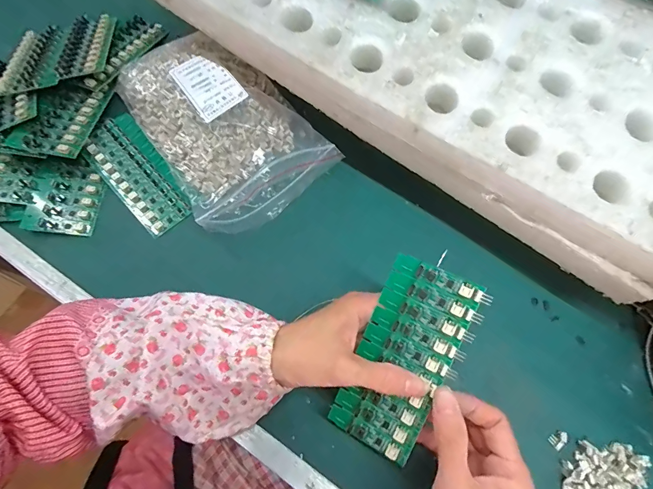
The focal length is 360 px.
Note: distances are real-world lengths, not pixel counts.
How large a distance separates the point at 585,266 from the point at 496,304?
81 millimetres

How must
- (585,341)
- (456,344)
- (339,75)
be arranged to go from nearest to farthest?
(456,344), (339,75), (585,341)

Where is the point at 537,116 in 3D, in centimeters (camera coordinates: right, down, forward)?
(16.2, -9.8, 27.7)

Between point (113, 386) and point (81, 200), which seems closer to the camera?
point (113, 386)

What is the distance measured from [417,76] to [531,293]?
0.760ft

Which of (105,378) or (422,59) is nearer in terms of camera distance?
(105,378)

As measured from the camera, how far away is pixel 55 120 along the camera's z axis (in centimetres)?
36.6

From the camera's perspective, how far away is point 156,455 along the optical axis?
438mm

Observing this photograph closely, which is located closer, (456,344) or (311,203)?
(456,344)

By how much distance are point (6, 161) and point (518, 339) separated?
1.740ft

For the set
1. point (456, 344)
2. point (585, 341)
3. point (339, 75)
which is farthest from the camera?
point (585, 341)

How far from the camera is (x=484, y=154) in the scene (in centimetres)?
27.0

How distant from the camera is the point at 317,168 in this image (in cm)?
37.1

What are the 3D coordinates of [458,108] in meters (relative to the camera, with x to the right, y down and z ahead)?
(0.104, -0.107, 0.284)

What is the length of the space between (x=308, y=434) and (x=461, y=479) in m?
0.127

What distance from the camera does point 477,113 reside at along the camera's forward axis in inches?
11.02

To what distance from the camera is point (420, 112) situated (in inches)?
11.09

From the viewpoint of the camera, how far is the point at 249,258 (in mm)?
366

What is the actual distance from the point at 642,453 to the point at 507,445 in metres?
0.166

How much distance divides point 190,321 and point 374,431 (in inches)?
6.11

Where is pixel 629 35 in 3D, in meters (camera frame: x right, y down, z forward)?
(0.249, -0.172, 0.297)

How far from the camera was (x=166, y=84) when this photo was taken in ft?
1.256

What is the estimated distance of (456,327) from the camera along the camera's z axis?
24.5cm
